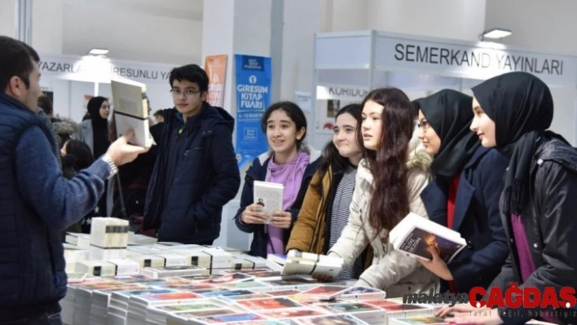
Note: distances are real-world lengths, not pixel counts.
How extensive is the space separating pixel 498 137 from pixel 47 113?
3.52 meters

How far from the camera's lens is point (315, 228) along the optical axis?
11.6ft

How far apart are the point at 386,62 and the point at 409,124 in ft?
10.4

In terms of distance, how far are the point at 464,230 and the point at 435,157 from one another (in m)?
0.29

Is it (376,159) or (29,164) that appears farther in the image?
(376,159)

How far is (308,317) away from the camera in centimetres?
231

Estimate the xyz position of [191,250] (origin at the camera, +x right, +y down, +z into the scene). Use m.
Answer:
(-0.44, 0.39, 3.50)

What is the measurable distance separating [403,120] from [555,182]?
3.23 feet

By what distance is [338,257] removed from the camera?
308cm

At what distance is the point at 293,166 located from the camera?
12.5ft

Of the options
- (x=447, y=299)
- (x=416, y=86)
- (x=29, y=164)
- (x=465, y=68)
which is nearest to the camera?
(x=29, y=164)

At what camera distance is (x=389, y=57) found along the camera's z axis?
621cm

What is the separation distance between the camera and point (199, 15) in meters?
14.8

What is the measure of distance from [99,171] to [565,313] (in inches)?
56.8

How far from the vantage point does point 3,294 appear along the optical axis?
213cm

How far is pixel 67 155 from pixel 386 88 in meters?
2.54

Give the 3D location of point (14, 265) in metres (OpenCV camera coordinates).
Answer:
(-0.75, 0.28, 2.15)

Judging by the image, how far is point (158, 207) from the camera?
418 centimetres

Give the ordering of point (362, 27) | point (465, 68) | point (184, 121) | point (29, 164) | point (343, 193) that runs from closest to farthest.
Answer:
1. point (29, 164)
2. point (343, 193)
3. point (184, 121)
4. point (465, 68)
5. point (362, 27)

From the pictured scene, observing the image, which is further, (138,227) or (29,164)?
(138,227)

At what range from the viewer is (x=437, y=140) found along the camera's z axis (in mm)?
2875

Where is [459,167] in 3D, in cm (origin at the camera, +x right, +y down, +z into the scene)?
(61, 2, 282)

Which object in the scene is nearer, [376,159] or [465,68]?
[376,159]
